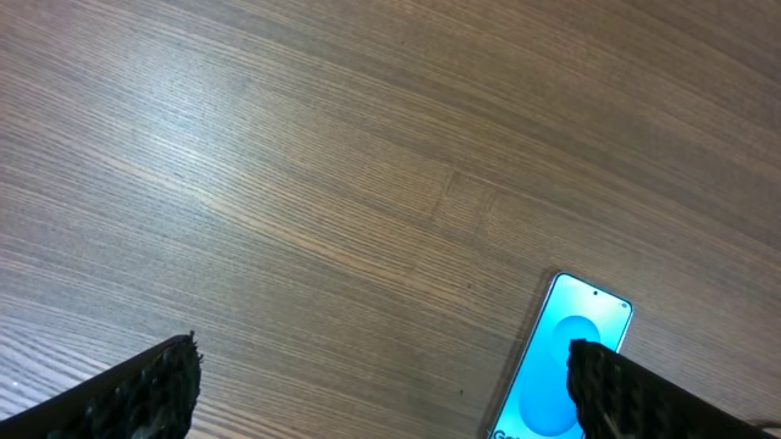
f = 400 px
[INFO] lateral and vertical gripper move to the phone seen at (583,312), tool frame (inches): right 5.9 / down 5.0
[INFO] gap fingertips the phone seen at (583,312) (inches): 10.3
